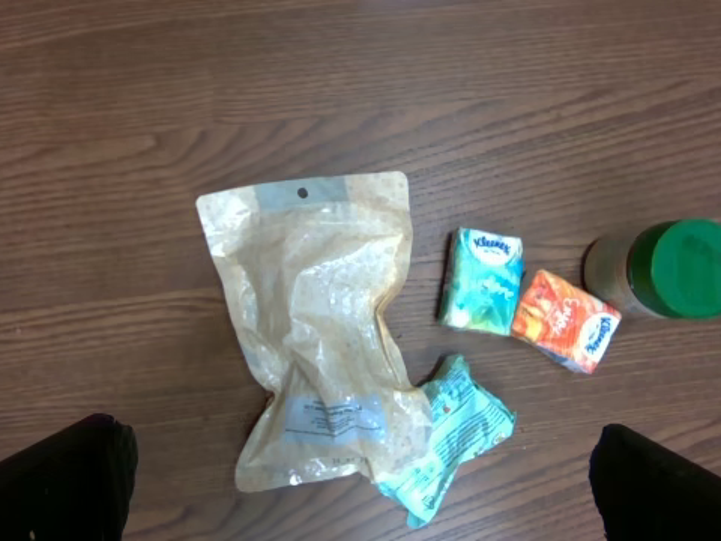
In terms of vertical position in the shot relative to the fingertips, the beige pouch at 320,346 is further up.
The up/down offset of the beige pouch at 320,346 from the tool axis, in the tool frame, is 12cm down.
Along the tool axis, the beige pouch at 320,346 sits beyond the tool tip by 20cm.
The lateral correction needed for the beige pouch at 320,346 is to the left.
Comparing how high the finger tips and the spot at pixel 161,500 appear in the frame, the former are higher.
